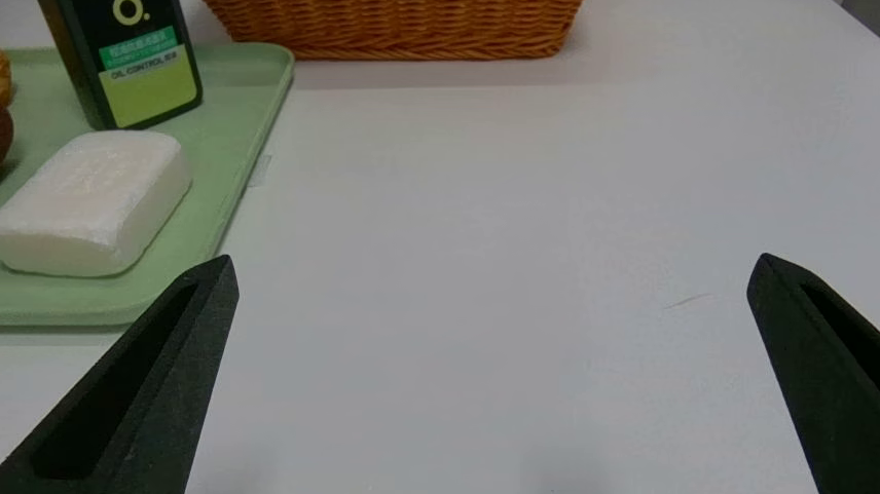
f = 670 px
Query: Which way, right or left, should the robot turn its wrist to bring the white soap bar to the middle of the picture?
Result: Left.
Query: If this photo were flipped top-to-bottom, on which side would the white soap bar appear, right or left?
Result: Left.
